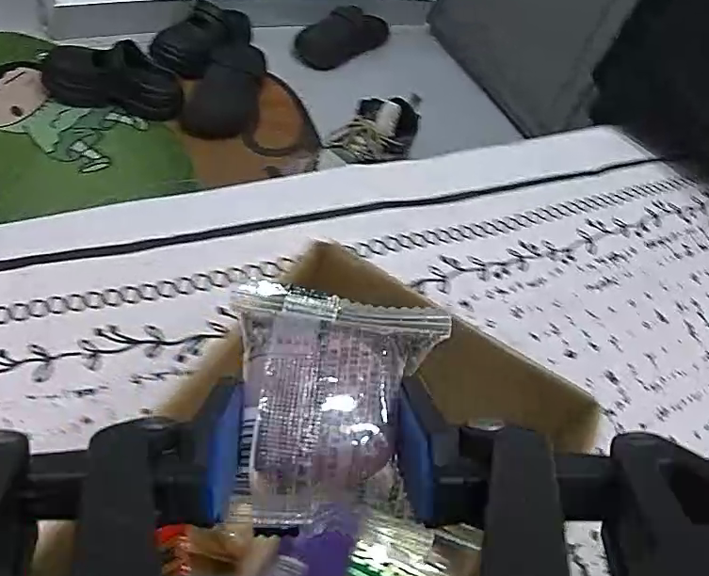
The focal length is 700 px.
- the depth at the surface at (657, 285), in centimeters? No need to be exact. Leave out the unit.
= 49
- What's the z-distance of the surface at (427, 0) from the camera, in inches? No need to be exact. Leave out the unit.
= 62
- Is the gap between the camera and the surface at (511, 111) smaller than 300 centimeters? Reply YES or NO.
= YES
